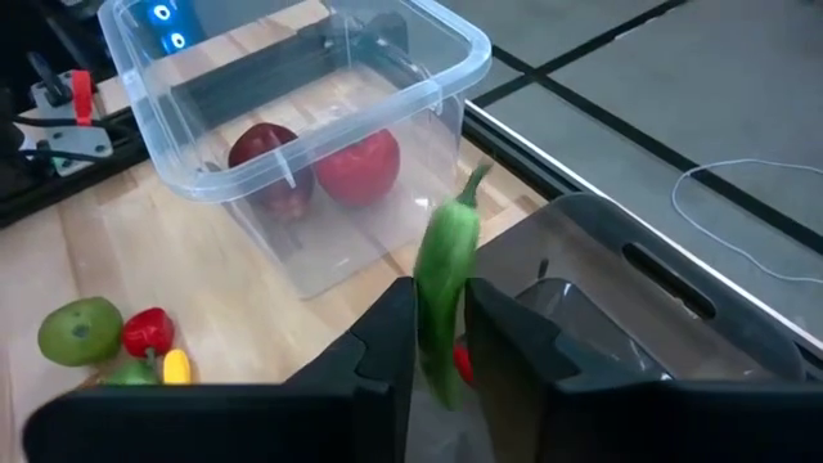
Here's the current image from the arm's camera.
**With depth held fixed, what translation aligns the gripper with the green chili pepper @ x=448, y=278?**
Jog 0.1 cm left and 0.6 cm up.

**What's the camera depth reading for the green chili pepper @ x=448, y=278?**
About 10.7 cm.

